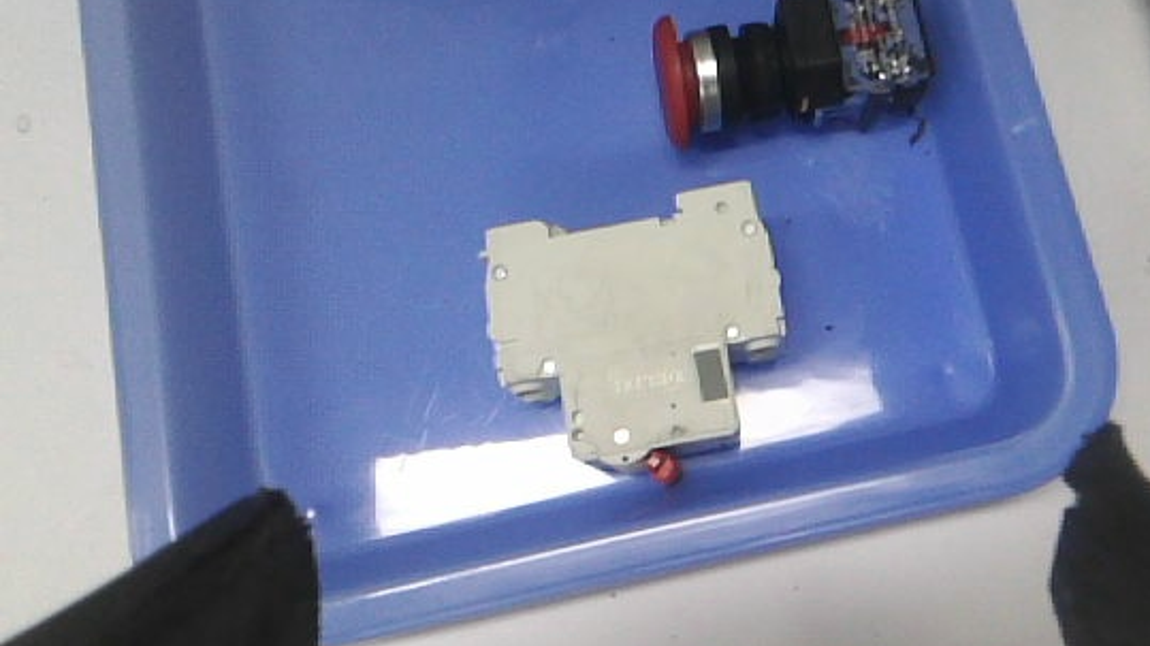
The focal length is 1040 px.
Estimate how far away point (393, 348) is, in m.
0.31
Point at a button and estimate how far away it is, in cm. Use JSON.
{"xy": [790, 56], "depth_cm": 29.1}
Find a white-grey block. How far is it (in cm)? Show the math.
Location: (630, 333)
Opposite edges: (495, 362), (784, 307)
Apparent span = sqrt((784 - 495)**2 + (362 - 307)**2) = 294 px
Actual span ~ 7.6 cm
Depth = focal length * actual span / apparent span = 1040 * 7.6 / 294 = 26.9 cm
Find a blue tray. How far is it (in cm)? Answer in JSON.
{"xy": [259, 173], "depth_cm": 32.4}
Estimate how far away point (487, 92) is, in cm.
32.6
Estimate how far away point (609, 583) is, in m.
0.27
